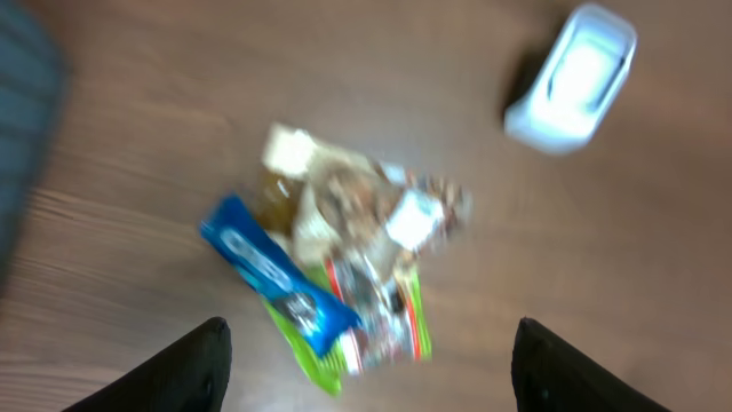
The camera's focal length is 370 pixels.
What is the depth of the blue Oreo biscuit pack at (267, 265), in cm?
37.0
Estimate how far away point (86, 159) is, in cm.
37.2
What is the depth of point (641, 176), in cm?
51.7
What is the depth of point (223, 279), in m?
0.40
